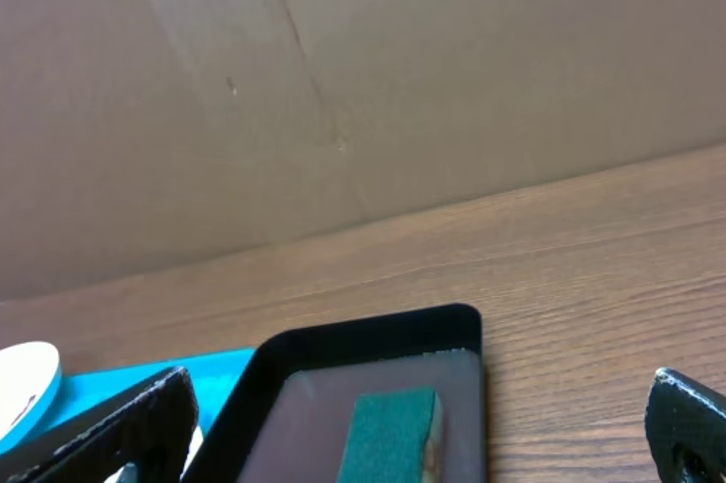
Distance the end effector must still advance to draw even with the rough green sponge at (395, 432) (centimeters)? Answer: The rough green sponge at (395, 432) is 13.1 centimeters ahead.
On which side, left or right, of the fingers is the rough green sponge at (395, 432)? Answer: It's left for the rough green sponge at (395, 432).
